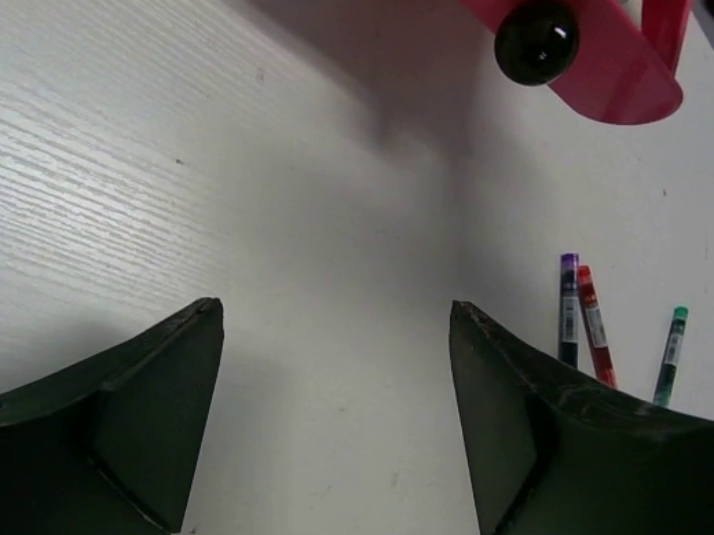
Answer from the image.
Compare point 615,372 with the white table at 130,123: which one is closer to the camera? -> The white table at 130,123.
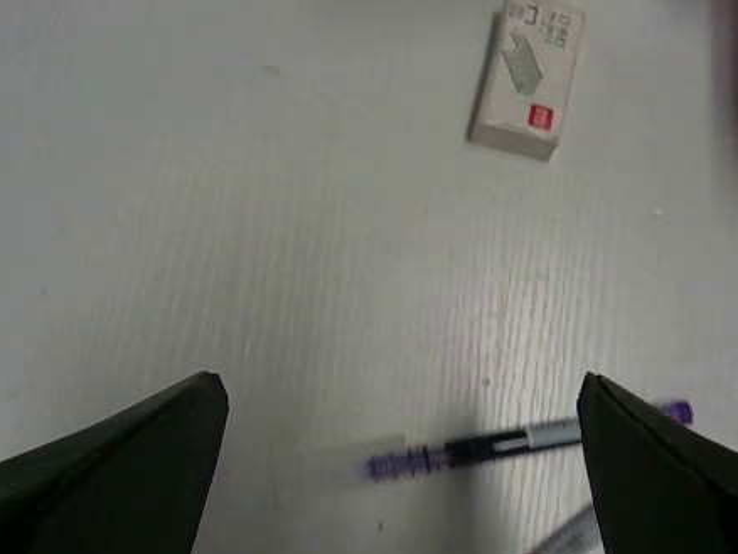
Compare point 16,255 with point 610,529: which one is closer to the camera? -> Point 610,529.
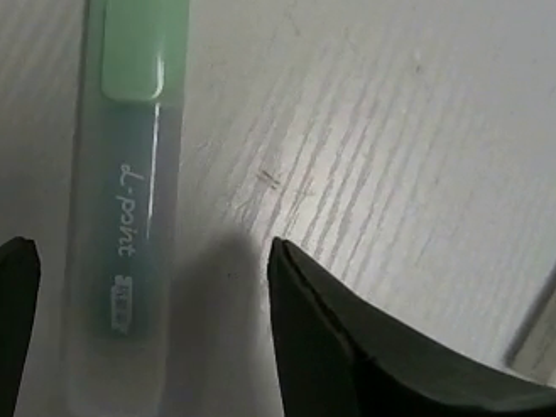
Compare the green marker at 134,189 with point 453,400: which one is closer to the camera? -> Point 453,400.
